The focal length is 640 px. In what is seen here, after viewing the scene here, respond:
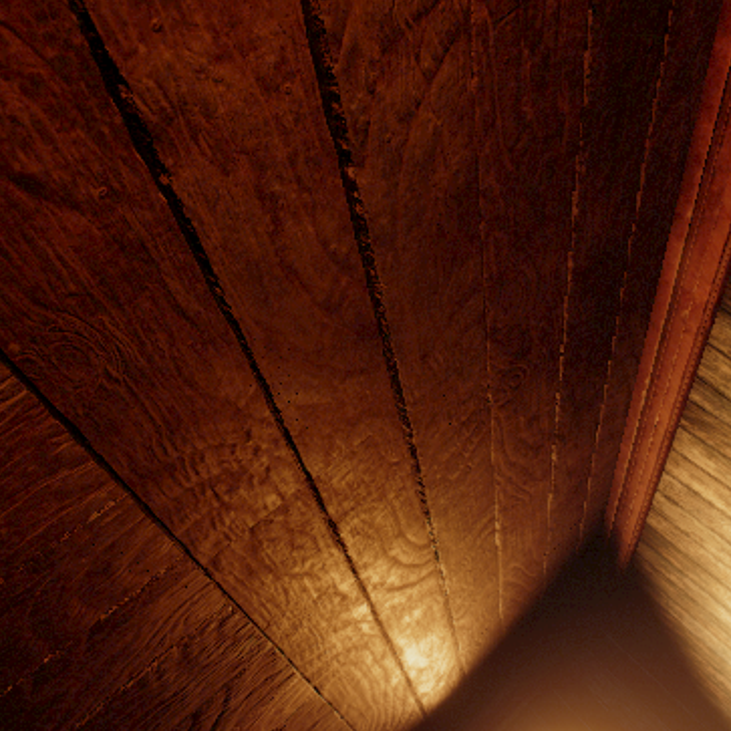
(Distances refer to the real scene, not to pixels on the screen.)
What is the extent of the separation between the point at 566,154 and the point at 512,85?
0.32 meters

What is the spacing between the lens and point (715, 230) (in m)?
2.01

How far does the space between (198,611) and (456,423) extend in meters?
0.88

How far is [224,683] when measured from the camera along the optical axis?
1.94 metres

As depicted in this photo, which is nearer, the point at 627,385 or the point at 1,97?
the point at 1,97

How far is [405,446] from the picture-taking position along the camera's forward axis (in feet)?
6.03

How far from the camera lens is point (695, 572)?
3.50 m

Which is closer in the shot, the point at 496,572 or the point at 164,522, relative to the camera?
the point at 164,522

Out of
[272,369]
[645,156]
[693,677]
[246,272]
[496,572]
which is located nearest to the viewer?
[246,272]

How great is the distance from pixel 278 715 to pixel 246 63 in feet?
7.23

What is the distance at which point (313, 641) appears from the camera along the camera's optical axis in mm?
2171

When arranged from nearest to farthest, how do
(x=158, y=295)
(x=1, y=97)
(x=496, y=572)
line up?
1. (x=1, y=97)
2. (x=158, y=295)
3. (x=496, y=572)

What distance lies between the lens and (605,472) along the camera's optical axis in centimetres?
327

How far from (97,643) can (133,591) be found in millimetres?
153

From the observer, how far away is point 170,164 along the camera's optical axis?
95 cm

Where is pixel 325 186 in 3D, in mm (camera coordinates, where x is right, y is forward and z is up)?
(-70, 1146, 319)

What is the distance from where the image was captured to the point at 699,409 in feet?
8.87

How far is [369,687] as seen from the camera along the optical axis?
2.80m

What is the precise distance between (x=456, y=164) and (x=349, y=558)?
4.09 feet

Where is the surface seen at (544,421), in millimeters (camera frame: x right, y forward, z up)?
(674, 2392, -210)

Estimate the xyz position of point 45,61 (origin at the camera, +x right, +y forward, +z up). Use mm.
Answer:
(-382, 783, 365)

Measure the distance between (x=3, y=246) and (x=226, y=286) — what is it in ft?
1.17

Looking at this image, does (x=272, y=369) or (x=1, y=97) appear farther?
(x=272, y=369)
